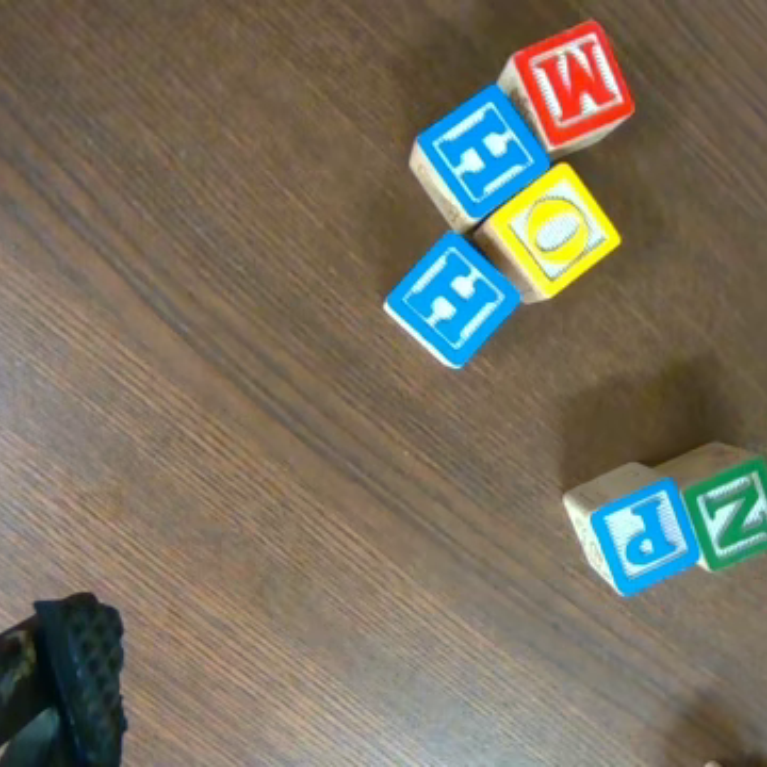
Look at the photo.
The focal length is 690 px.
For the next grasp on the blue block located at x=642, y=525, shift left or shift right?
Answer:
right
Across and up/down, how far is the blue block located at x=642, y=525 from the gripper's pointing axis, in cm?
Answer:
5.7 right, 6.3 down
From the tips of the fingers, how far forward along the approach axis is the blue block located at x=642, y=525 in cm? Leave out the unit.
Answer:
10.5
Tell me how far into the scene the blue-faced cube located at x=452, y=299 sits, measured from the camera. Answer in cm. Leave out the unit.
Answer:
20.5
